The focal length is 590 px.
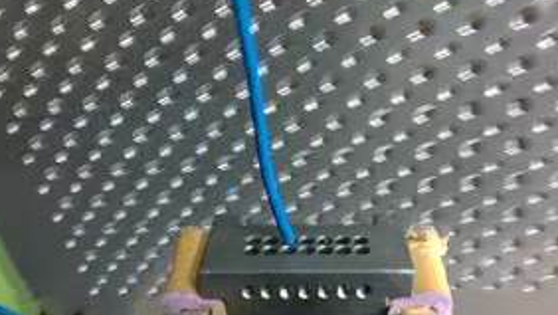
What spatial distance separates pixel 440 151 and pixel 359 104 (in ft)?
0.15

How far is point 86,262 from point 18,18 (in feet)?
0.51

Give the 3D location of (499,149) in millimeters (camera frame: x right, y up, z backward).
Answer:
(101, 4, -271)

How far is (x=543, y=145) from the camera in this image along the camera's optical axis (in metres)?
0.27

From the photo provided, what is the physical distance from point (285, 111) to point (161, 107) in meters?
0.06

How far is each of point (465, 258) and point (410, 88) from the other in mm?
105

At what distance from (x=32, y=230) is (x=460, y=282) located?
0.820 feet

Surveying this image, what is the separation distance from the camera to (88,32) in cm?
27.7

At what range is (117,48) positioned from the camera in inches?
10.97

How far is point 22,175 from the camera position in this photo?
33.7cm

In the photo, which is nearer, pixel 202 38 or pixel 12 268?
pixel 202 38

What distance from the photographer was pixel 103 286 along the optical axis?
1.242ft

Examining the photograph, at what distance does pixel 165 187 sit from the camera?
1.055 ft

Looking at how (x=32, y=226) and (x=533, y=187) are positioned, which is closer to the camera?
(x=533, y=187)

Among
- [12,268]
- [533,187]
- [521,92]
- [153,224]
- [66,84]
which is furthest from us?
[12,268]

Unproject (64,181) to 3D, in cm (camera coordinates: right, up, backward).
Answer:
(-11.8, -1.3, -33.3)

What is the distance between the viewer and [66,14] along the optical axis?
27.4 cm

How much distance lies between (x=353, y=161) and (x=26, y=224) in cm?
20.2

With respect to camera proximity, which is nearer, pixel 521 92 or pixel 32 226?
pixel 521 92

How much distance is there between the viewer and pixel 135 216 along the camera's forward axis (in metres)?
0.34

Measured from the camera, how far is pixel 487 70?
251 mm

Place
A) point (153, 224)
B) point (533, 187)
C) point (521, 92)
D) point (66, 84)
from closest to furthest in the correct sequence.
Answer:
point (521, 92), point (533, 187), point (66, 84), point (153, 224)

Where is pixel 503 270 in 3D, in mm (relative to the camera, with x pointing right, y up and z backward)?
(119, -60, -312)
